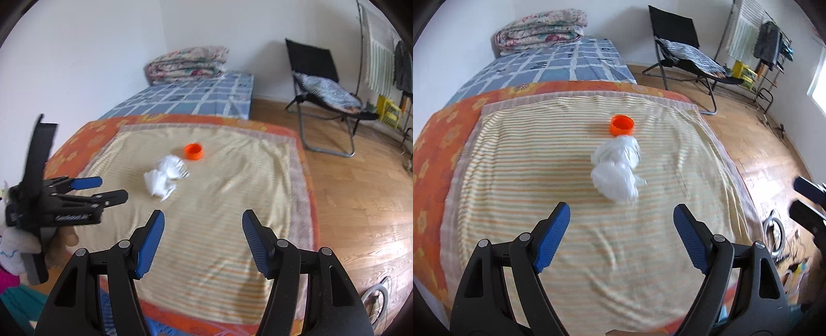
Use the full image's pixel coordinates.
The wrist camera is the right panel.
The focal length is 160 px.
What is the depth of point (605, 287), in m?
0.15
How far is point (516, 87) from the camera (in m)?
0.40
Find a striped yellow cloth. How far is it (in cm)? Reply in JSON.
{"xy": [516, 181], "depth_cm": 21.2}
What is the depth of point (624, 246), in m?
0.19
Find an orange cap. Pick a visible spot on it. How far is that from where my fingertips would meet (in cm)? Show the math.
Where the fingertips would meet: pixel (620, 204), depth ≈ 13.1 cm
Orange cap: pixel (622, 125), depth ≈ 31.6 cm
Forward = object depth − fingertip depth = 31.6 − 13.1 = 18.5 cm
Right of the fingertips ≈ 0.4 cm
Down from the fingertips ≈ -11.0 cm
Distance = √(forward² + right² + down²) = √(18.5² + 0.4² + (-11.0)²) = 21.5 cm
